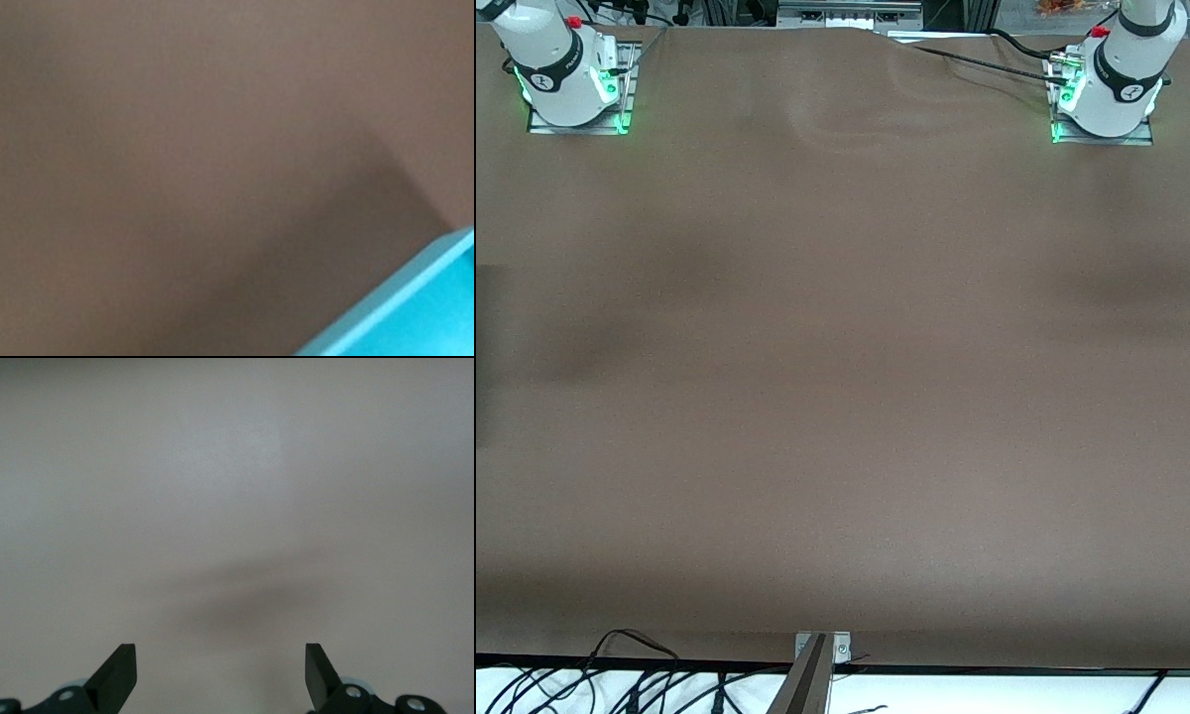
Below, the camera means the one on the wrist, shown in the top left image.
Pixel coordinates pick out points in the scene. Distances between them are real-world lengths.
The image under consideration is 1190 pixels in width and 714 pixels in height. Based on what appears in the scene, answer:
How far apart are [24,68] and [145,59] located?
0.06 m

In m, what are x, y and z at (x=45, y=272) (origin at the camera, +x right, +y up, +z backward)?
(-0.097, -0.048, -0.363)

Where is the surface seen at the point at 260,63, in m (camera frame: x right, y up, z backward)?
(0.013, 0.058, -0.367)

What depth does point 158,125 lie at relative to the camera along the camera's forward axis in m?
0.37

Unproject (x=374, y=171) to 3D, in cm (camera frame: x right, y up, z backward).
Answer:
(7.1, 0.3, -36.1)

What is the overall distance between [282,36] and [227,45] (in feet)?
0.09

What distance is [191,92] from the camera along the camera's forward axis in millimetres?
368

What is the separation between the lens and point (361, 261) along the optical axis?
0.36m

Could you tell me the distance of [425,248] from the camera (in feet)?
1.14

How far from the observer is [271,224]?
0.36m

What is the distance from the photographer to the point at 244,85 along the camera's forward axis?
1.204ft

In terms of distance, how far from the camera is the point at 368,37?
0.37m

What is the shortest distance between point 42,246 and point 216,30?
0.14 m

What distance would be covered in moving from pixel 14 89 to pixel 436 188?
0.22 meters

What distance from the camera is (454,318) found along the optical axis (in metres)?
0.35

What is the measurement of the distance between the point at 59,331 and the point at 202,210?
0.311ft

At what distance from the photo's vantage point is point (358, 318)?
280 mm

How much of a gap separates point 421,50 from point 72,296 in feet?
0.72
